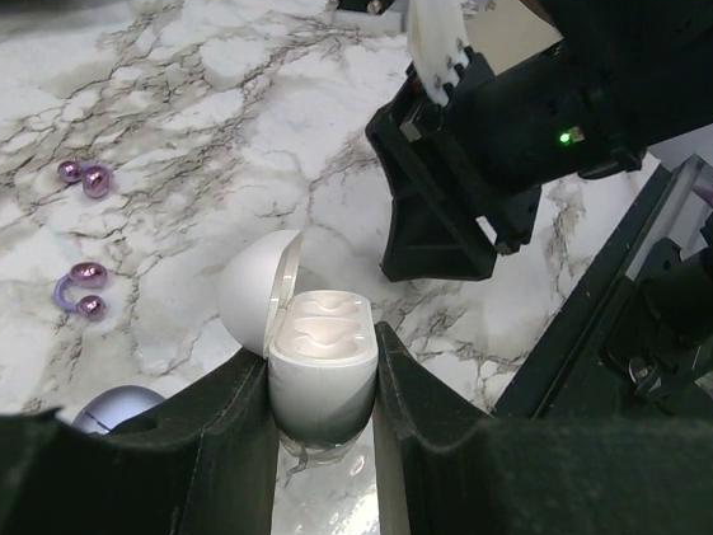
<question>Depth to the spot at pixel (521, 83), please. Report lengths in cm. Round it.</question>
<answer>Looks like 21 cm.</answer>
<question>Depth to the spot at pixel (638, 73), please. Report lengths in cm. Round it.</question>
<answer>Looks like 18 cm.</answer>
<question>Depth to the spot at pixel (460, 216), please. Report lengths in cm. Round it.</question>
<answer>Looks like 25 cm.</answer>
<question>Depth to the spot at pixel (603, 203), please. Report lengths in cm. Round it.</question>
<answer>Looks like 51 cm.</answer>
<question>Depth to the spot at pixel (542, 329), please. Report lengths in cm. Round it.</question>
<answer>Looks like 38 cm.</answer>
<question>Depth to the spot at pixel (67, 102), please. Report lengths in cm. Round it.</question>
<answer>Looks like 32 cm.</answer>
